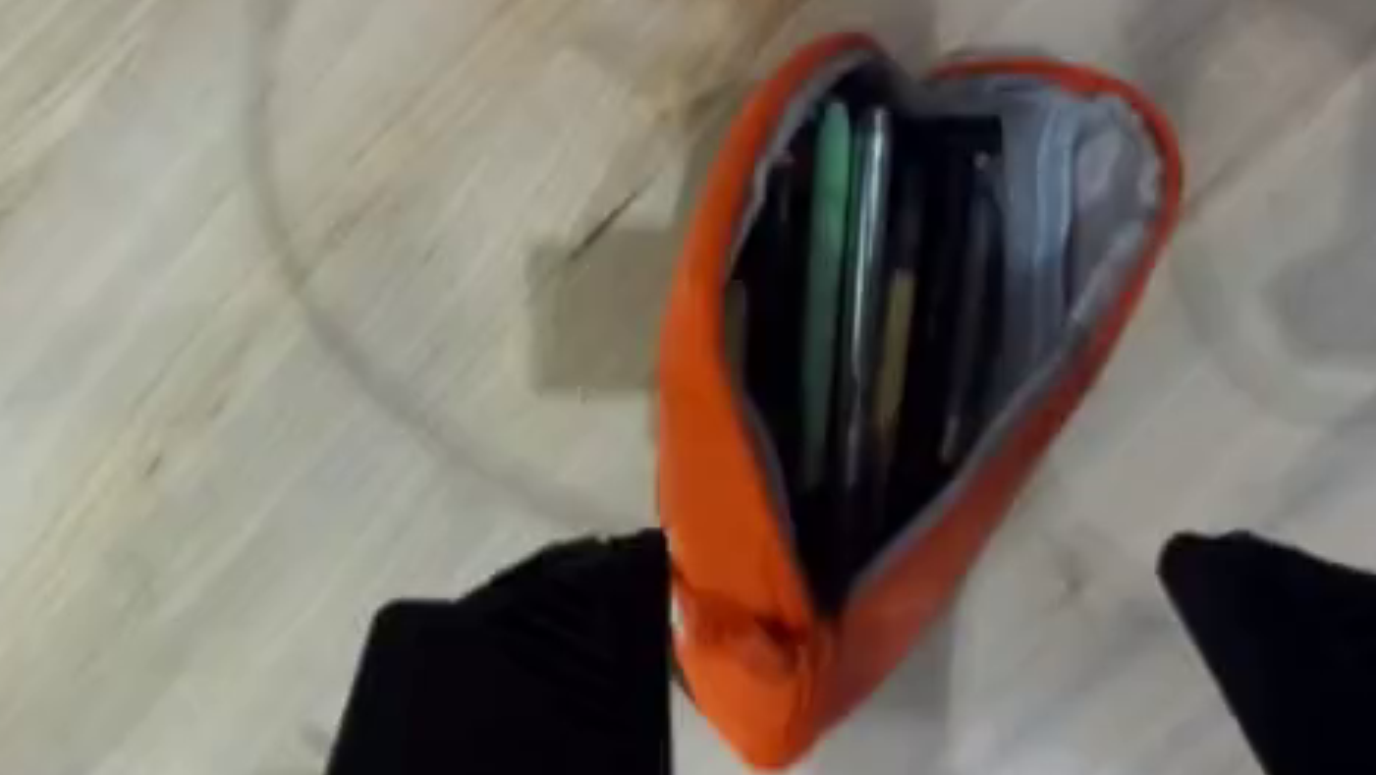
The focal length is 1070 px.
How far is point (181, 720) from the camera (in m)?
0.395
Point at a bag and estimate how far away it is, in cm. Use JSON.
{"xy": [797, 620], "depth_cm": 28.7}
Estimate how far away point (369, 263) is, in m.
0.344
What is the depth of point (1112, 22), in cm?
32.7
